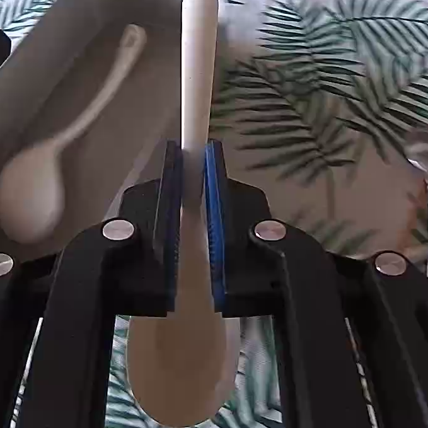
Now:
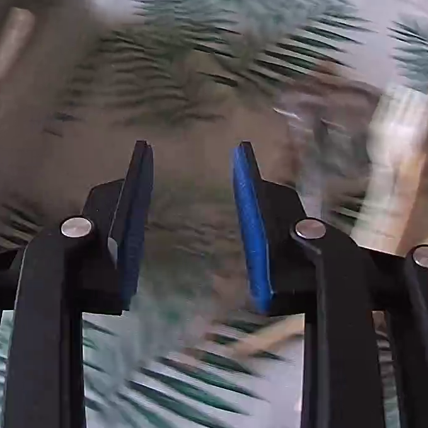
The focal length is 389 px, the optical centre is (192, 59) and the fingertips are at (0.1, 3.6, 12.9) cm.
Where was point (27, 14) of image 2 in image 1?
[142, 32]
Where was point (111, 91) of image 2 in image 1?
[240, 128]
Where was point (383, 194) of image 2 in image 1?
out of view
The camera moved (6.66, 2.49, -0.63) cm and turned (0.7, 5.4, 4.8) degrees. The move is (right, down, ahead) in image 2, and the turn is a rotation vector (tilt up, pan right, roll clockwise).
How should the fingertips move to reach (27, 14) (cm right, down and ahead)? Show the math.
Match in image 1: (142, 32)
Lens distortion: too large to triangulate
Depth ≈ 29.1 cm
Right of the camera ≈ -13.3 cm
Down from the camera ≈ -3.6 cm
From the fingertips = (right, down, depth) - fingertips = (-13.3, -3.6, 29.1) - (0.1, 3.6, 12.9) = (-13.4, -7.2, 16.2) cm
Between the fingers? no
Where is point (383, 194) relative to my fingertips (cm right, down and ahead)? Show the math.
Match in image 1: out of view, so can't triangulate
Depth ≈ 19.2 cm
Right of the camera ≈ 10.8 cm
Down from the camera ≈ 7.6 cm
From the fingertips = (right, down, depth) - fingertips = (10.8, 7.6, 19.2) - (0.1, 3.6, 12.9) = (10.7, 4.0, 6.3) cm
Between the fingers? no
